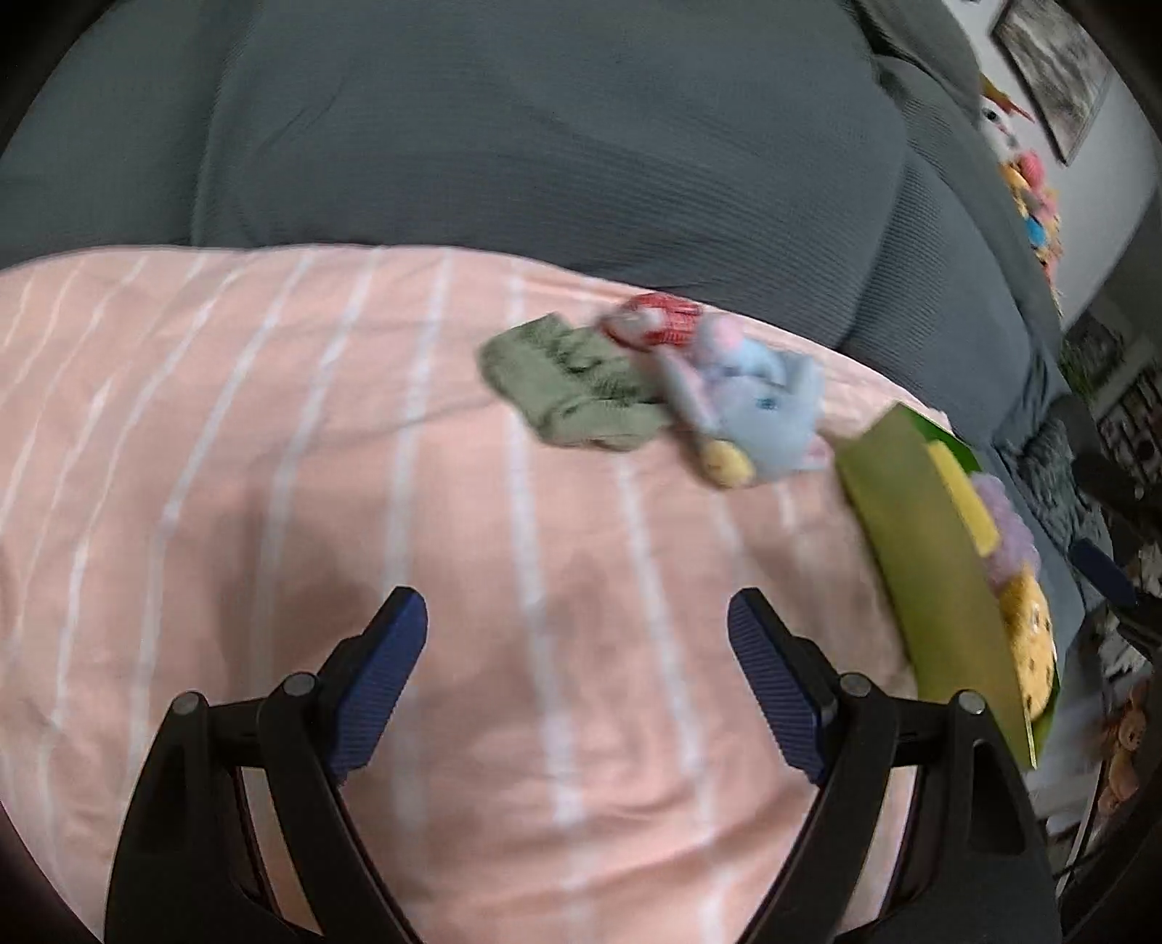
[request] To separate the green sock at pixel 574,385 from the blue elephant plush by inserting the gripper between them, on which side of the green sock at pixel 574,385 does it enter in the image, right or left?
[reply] right
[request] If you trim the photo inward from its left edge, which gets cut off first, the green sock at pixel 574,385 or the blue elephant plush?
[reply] the green sock
